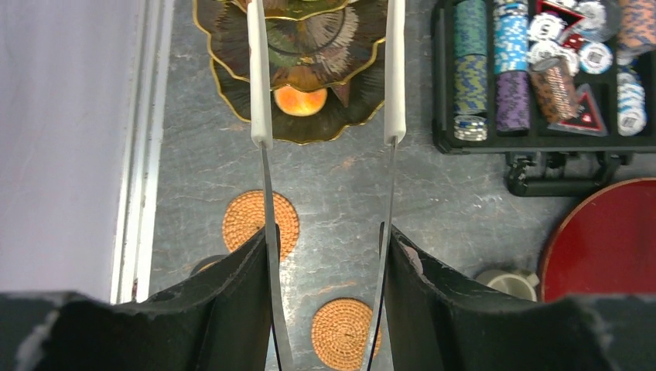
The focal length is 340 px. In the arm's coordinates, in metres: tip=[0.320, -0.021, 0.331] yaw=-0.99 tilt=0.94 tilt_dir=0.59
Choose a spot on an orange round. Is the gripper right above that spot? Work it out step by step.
Orange round: at (244, 212)
Where the gripper would land: (333, 212)
Gap right in the picture ≈ -0.124 m
Gap up in the picture ≈ 0.001 m
Picture right, in the arm's axes = (cos(yaw), sin(yaw)) = (cos(-0.99), sin(-0.99)) = (0.549, -0.836)
Picture up, in the arm's axes = (-sin(yaw), cos(yaw)) = (0.836, 0.549)
Move = gap right × picture right + gap up × picture up = -0.124 × (0.549, -0.836) + 0.001 × (0.836, 0.549) = (-0.067, 0.104) m
New position = tip + move = (0.320, -0.021) + (-0.067, 0.104) = (0.253, 0.083) m
Length of the move = √((-0.067)² + 0.104²) = 0.124 m
Lined up (within 0.02 m)? 0.124 ≥ 0.02, so no
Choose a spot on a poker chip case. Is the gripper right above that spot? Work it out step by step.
Poker chip case: at (520, 143)
Where the gripper would land: (333, 212)
Gap right in the picture ≈ 0.233 m
Gap up in the picture ≈ 0.086 m
Picture right, in the arm's axes = (cos(yaw), sin(yaw)) = (cos(-0.99), sin(-0.99)) = (0.549, -0.836)
Picture up, in the arm's axes = (-sin(yaw), cos(yaw)) = (0.836, 0.549)
Move = gap right × picture right + gap up × picture up = 0.233 × (0.549, -0.836) + 0.086 × (0.836, 0.549) = (0.200, -0.148) m
New position = tip + move = (0.320, -0.021) + (0.200, -0.148) = (0.520, -0.169) m
Length of the move = √(0.200² + (-0.148)²) = 0.249 m
Lined up (within 0.02 m)? 0.249 ≥ 0.02, so no
